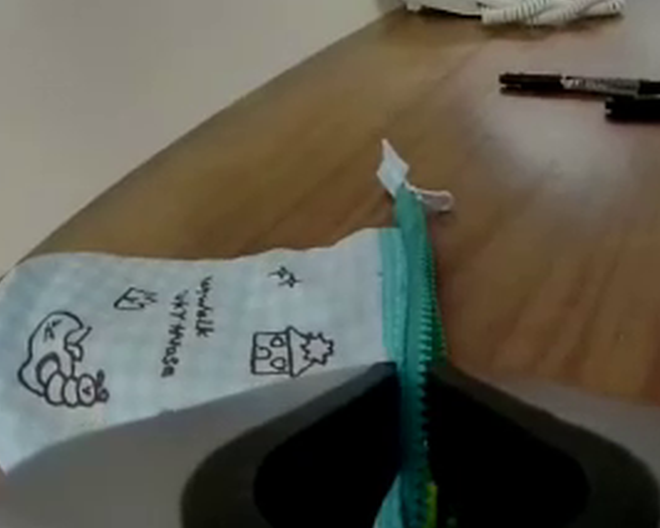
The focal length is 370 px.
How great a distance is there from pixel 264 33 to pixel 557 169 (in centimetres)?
37.3

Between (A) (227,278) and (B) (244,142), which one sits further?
(B) (244,142)

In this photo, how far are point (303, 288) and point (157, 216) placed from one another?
0.634ft

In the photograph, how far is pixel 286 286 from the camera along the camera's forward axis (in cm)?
15.4

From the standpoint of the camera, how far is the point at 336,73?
0.365 metres

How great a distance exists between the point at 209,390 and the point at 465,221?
0.136 meters

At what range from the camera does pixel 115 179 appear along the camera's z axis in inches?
14.72

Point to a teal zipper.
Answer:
[418, 321]

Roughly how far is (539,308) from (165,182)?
0.315 m

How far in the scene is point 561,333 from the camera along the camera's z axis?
12.6cm

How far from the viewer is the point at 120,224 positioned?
309 millimetres

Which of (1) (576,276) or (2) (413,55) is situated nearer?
(1) (576,276)

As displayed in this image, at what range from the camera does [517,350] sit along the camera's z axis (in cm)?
13.0

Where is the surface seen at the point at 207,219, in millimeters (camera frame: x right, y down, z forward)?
(-87, -29, 264)

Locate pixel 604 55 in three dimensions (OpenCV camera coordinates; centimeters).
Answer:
(22.6, -16.9, 22.4)

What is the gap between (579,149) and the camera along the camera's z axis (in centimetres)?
17.6

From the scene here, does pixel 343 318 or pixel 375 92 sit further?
pixel 375 92

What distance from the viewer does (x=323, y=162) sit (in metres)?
0.259
